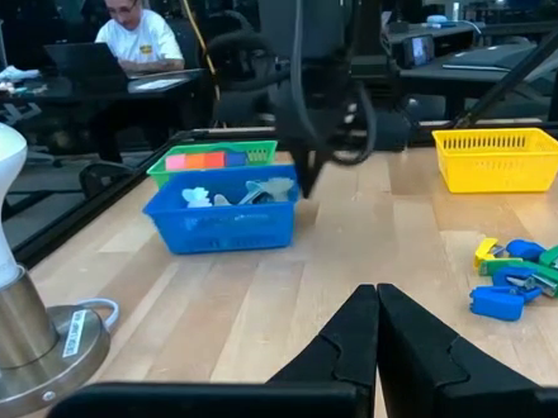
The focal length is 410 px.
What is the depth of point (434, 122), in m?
0.75
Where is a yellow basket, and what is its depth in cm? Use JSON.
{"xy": [492, 158], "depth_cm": 49.2}
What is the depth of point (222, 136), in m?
0.80
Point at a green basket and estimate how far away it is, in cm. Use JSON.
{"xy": [259, 150], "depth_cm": 58.7}
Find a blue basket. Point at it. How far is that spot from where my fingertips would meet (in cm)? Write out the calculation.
Where the fingertips would meet: at (372, 302), depth ≈ 11.0 cm
Blue basket: at (217, 228), depth ≈ 41.1 cm
Forward = object depth − fingertip depth = 41.1 − 11.0 = 30.1 cm
Right of the fingertips ≈ -12.7 cm
Down from the fingertips ≈ -2.2 cm
Total distance = √(forward² + right² + down²) = √(30.1² + (-12.7)² + (-2.2)²) = 32.7 cm
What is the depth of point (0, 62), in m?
2.71
